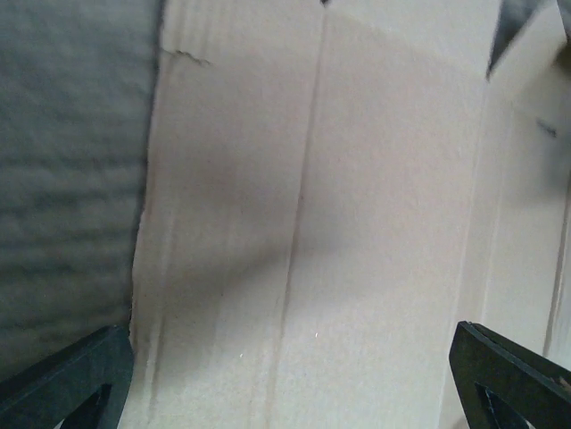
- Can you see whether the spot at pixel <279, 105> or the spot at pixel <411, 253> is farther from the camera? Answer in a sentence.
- That would be the spot at pixel <411, 253>.
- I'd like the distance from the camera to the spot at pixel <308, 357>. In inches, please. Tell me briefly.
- 5.2 inches.
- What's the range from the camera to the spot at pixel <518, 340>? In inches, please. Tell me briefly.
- Looks like 8.8 inches.
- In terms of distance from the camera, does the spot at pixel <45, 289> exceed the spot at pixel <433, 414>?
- No
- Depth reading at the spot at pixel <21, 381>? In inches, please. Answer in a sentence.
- Its depth is about 2.5 inches.
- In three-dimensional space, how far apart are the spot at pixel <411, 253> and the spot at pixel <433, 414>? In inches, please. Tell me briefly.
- Roughly 3.6 inches.
